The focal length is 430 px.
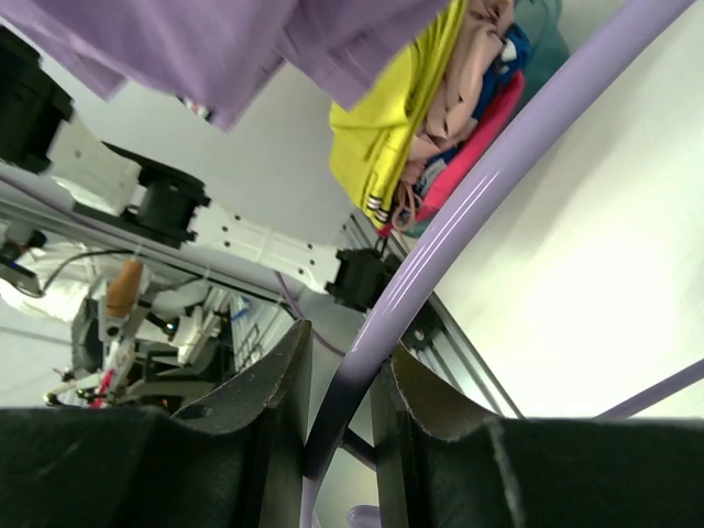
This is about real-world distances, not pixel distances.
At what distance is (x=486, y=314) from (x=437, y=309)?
0.09 metres

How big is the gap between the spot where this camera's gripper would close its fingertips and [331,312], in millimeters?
720

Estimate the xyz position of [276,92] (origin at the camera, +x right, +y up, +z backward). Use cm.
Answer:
(-13.3, 30.8, -75.7)

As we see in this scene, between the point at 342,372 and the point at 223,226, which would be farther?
the point at 223,226

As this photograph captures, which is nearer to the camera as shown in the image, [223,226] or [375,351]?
[375,351]

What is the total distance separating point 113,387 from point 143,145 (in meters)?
2.54

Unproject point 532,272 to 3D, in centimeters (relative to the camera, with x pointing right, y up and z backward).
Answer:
(21.6, -0.5, -51.3)

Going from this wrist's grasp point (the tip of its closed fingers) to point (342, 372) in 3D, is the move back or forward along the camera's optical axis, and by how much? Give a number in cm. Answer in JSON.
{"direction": "back", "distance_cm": 3.9}

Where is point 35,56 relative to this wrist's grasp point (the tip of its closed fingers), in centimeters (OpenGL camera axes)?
(-21.4, 16.5, -14.4)

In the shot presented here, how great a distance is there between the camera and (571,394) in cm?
42.7

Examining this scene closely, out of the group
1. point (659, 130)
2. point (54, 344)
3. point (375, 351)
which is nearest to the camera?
point (375, 351)

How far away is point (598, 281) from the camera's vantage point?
0.44 metres

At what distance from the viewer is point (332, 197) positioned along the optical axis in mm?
901

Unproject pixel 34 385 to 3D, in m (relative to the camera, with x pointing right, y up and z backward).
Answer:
(-2.600, -0.966, -3.490)

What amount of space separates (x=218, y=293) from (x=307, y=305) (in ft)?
1.95

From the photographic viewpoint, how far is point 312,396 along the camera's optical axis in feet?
2.67

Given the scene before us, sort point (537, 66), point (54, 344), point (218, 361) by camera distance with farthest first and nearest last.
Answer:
point (54, 344), point (218, 361), point (537, 66)

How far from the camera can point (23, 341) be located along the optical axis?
352.5 centimetres

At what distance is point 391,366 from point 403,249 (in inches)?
24.99

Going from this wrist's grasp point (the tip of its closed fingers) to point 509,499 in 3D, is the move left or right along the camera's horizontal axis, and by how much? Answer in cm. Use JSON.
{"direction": "right", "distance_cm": 1.6}

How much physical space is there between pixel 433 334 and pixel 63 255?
706 mm

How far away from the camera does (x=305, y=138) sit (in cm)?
81.5

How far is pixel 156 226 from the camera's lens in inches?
19.70

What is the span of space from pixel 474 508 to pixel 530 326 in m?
0.49

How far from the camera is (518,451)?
33 mm

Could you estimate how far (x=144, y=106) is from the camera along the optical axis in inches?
28.13

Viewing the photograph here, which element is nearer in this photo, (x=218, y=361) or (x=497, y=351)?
(x=497, y=351)
